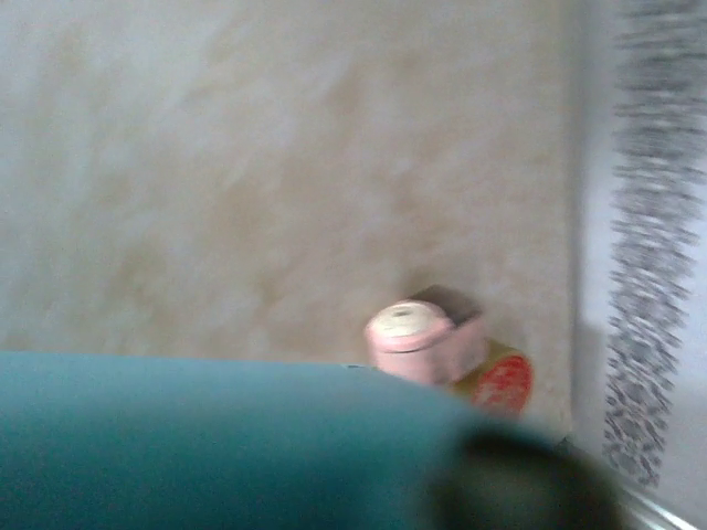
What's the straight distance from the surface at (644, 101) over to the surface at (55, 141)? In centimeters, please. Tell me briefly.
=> roughly 46.0 cm
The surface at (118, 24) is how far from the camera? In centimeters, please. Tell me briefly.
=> 21.4 cm or so.
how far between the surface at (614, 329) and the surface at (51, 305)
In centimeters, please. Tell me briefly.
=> 54.9 cm or so.
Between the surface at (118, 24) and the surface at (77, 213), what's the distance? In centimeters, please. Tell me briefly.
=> Just about 9.7 cm.
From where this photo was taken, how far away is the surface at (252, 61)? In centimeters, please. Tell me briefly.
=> 25.3 cm.
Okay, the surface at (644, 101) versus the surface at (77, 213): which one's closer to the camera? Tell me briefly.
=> Closer: the surface at (77, 213)
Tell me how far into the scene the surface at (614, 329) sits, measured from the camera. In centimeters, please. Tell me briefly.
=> Maybe 50.9 cm.
